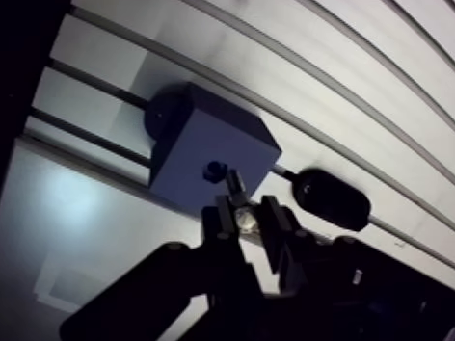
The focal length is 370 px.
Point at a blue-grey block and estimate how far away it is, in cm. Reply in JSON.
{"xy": [210, 132], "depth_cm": 25.9}
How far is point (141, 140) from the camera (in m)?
0.336
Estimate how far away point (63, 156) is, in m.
0.334
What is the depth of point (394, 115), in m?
0.328
